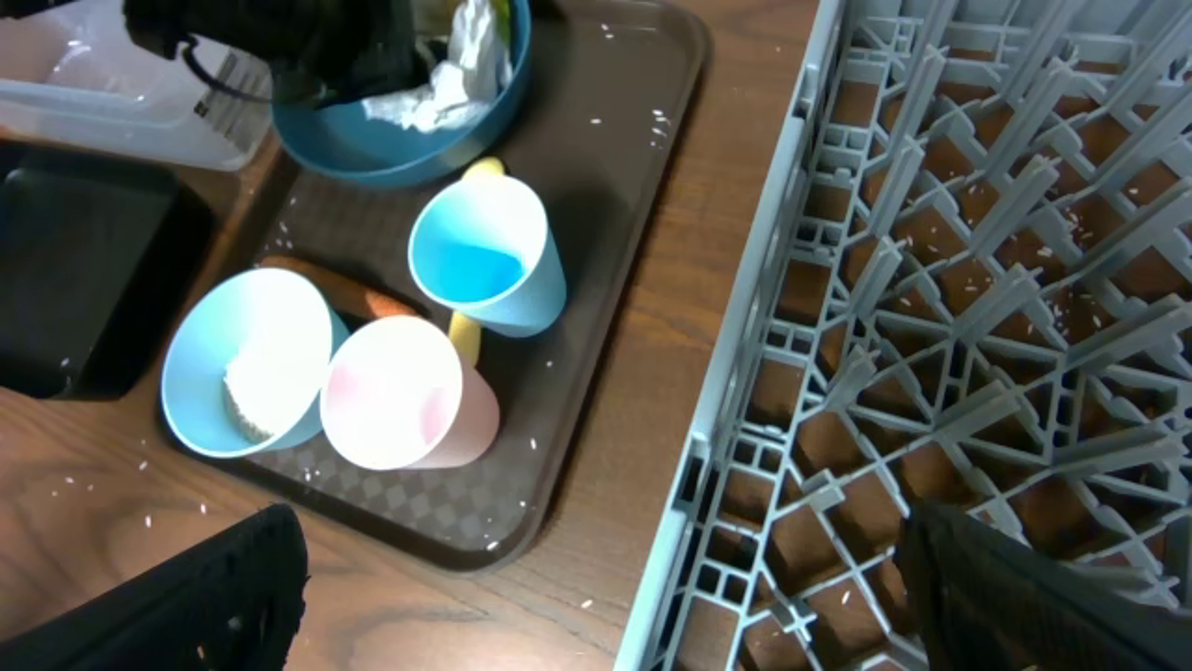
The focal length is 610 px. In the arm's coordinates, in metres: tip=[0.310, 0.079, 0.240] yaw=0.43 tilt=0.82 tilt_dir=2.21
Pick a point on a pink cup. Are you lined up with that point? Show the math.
Pink cup: at (412, 412)
Going straight down, the gripper lands at: (677, 562)
Gap right in the picture ≈ -0.163 m
Gap up in the picture ≈ 0.084 m
Picture right, in the arm's axes = (cos(yaw), sin(yaw)) = (cos(0.43), sin(0.43)) = (0.909, 0.417)
Picture up, in the arm's axes = (-sin(yaw), cos(yaw)) = (-0.417, 0.909)
Move = gap right × picture right + gap up × picture up = -0.163 × (0.909, 0.417) + 0.084 × (-0.417, 0.909) = (-0.183, 0.008) m
New position = tip + move = (0.310, 0.079) + (-0.183, 0.008) = (0.127, 0.087) m
Length of the move = √((-0.183)² + 0.008²) = 0.183 m
Lined up (within 0.02 m)? 0.183 ≥ 0.02, so no
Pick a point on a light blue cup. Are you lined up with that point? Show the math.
Light blue cup: at (487, 269)
Going straight down, the gripper lands at: (677, 562)
Gap right in the picture ≈ -0.113 m
Gap up in the picture ≈ 0.165 m
Picture right, in the arm's axes = (cos(yaw), sin(yaw)) = (cos(0.43), sin(0.43)) = (0.909, 0.417)
Picture up, in the arm's axes = (-sin(yaw), cos(yaw)) = (-0.417, 0.909)
Move = gap right × picture right + gap up × picture up = -0.113 × (0.909, 0.417) + 0.165 × (-0.417, 0.909) = (-0.172, 0.103) m
New position = tip + move = (0.310, 0.079) + (-0.172, 0.103) = (0.138, 0.182) m
Length of the move = √((-0.172)² + 0.103²) = 0.200 m
Lined up (within 0.02 m)? 0.200 ≥ 0.02, so no
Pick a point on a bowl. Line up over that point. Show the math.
Bowl: at (354, 148)
Going straight down, the gripper lands at: (677, 562)
Gap right in the picture ≈ -0.238 m
Gap up in the picture ≈ 0.290 m
Picture right, in the arm's axes = (cos(yaw), sin(yaw)) = (cos(0.43), sin(0.43)) = (0.909, 0.417)
Picture up, in the arm's axes = (-sin(yaw), cos(yaw)) = (-0.417, 0.909)
Move = gap right × picture right + gap up × picture up = -0.238 × (0.909, 0.417) + 0.290 × (-0.417, 0.909) = (-0.337, 0.164) m
New position = tip + move = (0.310, 0.079) + (-0.337, 0.164) = (-0.027, 0.243) m
Length of the move = √((-0.337)² + 0.164²) = 0.375 m
Already lined up (within 0.02 m)? 0.375 ≥ 0.02, so no
